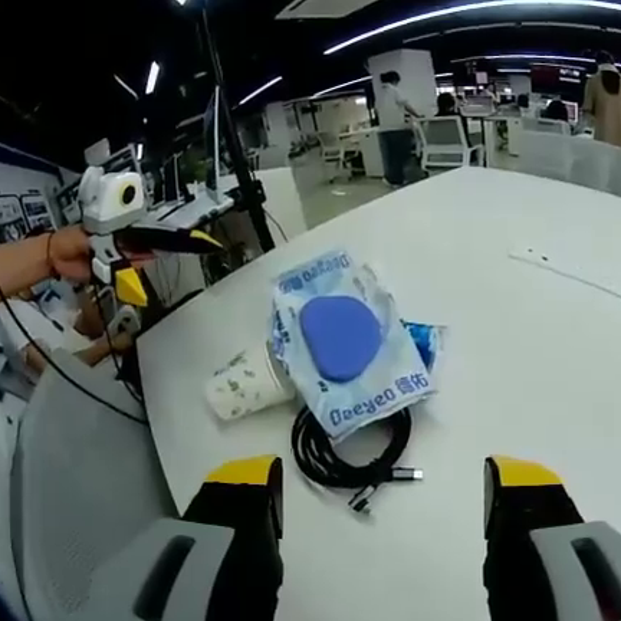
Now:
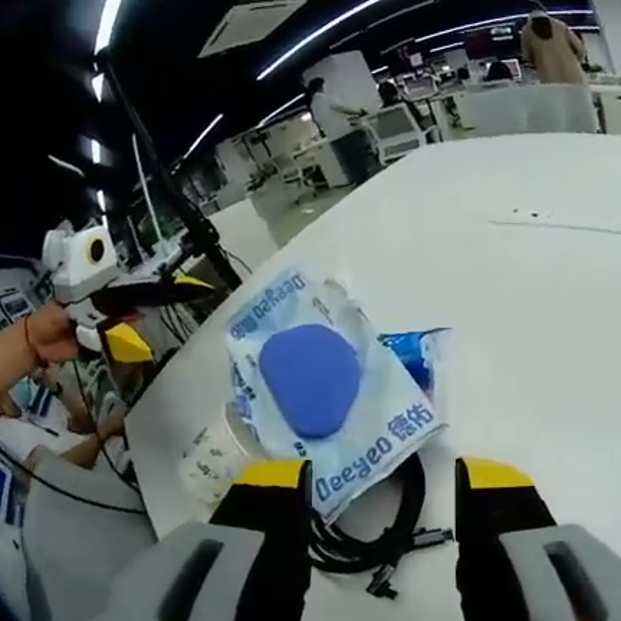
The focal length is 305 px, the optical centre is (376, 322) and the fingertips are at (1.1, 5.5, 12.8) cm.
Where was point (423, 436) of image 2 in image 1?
[419, 395]
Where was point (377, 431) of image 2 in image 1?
[386, 384]
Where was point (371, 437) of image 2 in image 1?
[380, 388]
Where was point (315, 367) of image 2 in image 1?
[346, 329]
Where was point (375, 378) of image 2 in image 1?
[391, 348]
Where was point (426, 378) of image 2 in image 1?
[428, 357]
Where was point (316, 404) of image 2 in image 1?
[341, 356]
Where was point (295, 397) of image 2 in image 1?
[325, 348]
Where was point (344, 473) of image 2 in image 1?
[355, 408]
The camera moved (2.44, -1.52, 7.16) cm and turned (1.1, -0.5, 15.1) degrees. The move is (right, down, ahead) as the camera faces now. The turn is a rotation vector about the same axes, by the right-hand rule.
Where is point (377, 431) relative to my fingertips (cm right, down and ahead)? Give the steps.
In image 1: (386, 384)
Lens distortion: too large to triangulate
Estimated depth ≈ 18.2 cm
Right of the camera ≈ 0.0 cm
Down from the camera ≈ 6.9 cm
Offset = (right, down, depth) - fingertips = (0.0, 6.9, 18.2) - (1.1, 5.5, 12.8) = (-1.1, 1.4, 5.4) cm
Between the fingers? no
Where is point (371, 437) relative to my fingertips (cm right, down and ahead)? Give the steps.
In image 1: (380, 388)
Lens distortion: too large to triangulate
Estimated depth ≈ 18.2 cm
Right of the camera ≈ -0.3 cm
Down from the camera ≈ 7.3 cm
Offset = (right, down, depth) - fingertips = (-0.3, 7.3, 18.2) - (1.1, 5.5, 12.8) = (-1.4, 1.8, 5.4) cm
Between the fingers? no
